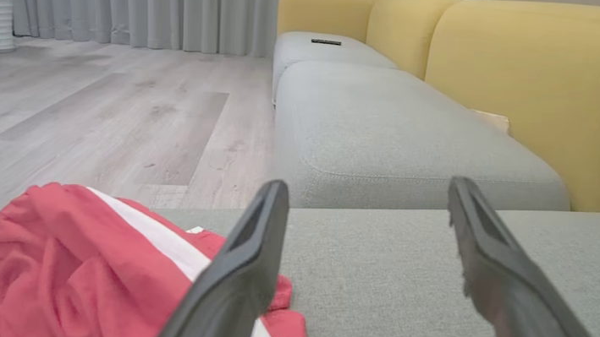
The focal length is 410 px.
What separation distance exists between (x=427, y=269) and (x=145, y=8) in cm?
374.2

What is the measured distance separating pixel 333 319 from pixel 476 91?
3.646ft

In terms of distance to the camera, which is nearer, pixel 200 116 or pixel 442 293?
pixel 442 293

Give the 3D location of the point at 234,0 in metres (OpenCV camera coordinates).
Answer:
(-0.540, -1.426, 3.572)

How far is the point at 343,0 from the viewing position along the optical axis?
274.8cm

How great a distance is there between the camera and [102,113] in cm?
193.7

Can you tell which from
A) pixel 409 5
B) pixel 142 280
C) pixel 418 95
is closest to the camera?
pixel 142 280

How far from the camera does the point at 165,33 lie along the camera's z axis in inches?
143.17

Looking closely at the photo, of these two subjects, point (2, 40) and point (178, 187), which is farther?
point (2, 40)

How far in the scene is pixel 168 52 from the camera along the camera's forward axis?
3.52 meters

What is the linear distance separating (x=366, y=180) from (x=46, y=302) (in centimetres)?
54.0

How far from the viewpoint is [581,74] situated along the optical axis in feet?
2.55

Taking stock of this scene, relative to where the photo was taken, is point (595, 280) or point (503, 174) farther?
point (503, 174)

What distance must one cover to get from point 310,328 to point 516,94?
94.7 cm

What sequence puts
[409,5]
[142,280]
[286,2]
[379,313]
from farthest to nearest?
[286,2], [409,5], [379,313], [142,280]

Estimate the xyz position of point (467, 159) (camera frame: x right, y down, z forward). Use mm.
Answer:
(321, -17, 757)

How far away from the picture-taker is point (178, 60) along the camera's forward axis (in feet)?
10.75

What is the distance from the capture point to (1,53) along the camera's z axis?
2.91m

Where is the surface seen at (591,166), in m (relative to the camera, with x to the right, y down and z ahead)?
(0.578, -0.002, 0.740)

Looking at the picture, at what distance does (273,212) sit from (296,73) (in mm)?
1393

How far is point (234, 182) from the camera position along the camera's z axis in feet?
4.53

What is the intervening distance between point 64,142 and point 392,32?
1.57 m

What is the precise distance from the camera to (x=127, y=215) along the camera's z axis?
0.28 metres
